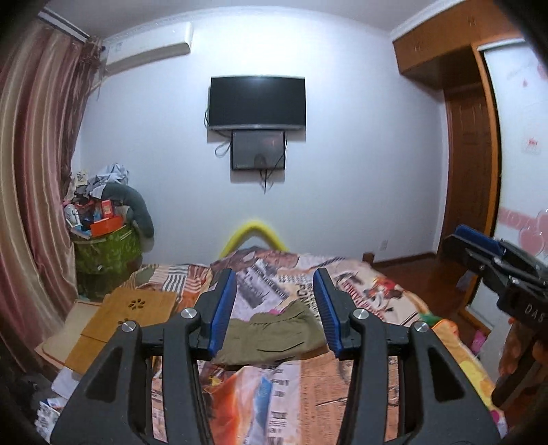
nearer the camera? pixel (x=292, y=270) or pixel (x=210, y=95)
Should be pixel (x=292, y=270).

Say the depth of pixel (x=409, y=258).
2.0 metres, roughly.

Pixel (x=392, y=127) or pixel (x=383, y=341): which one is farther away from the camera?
Pixel (x=392, y=127).

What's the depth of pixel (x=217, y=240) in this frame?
1.7 metres.

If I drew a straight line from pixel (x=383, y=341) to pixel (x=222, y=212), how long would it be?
They're about 1.6 metres apart.

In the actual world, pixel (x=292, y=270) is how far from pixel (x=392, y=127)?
It comes to 1.7 metres.

